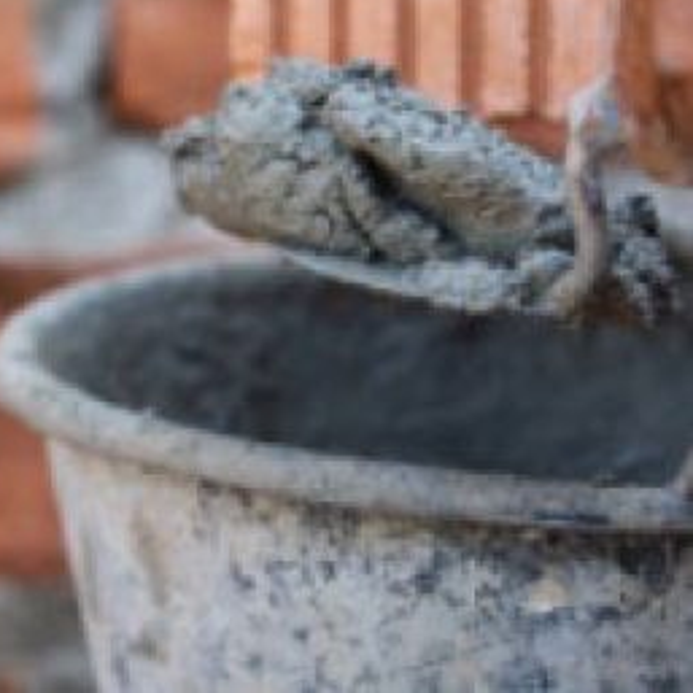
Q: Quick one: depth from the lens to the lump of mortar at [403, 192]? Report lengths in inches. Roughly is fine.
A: 43 inches or so.
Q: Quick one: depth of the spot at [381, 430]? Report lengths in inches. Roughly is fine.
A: 49 inches or so.
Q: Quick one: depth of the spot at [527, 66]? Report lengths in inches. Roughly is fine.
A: 45 inches or so.
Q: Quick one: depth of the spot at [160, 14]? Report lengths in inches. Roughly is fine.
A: 58 inches or so.
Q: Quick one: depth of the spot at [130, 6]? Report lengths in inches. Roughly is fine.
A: 58 inches or so.
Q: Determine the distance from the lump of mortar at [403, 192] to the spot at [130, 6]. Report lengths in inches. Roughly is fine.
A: It's about 15 inches.
